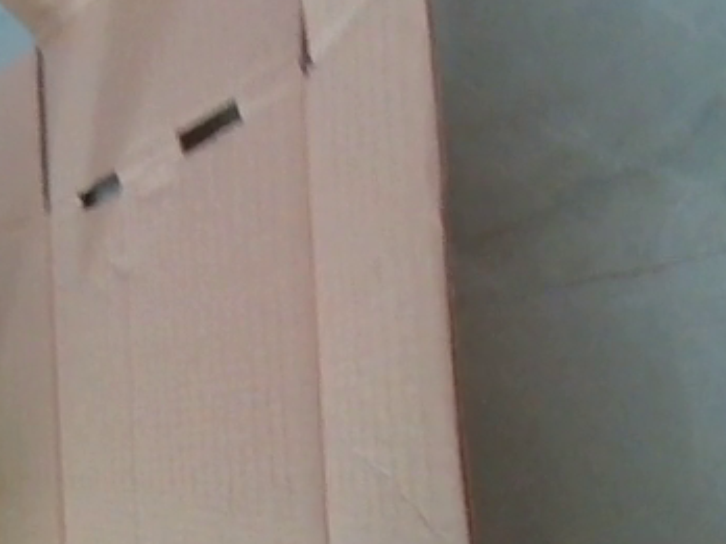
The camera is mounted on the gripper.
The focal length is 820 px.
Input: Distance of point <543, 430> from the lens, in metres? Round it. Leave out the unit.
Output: 0.12
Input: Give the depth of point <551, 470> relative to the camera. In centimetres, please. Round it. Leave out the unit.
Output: 12
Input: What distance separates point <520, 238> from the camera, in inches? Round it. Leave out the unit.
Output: 5
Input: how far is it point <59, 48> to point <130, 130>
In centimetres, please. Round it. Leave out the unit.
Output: 4
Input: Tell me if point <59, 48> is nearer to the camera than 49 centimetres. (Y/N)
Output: Y
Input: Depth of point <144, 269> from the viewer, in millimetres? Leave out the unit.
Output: 172
